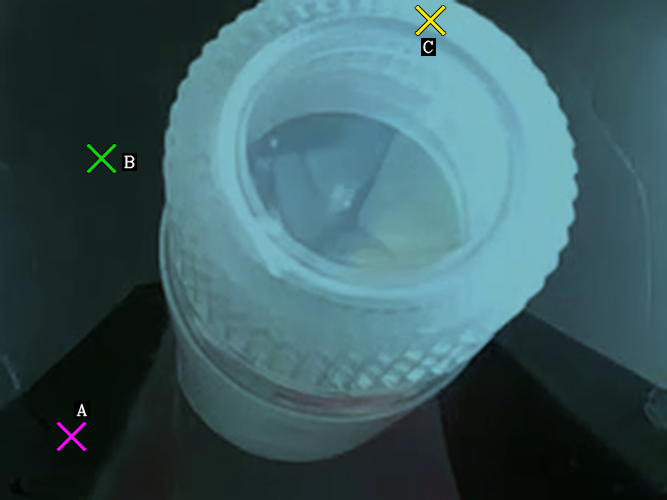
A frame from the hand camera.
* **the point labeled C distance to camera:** 6.4 centimetres
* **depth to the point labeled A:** 6.8 centimetres
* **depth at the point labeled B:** 21.2 centimetres
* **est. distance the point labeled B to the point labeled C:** 16.1 centimetres
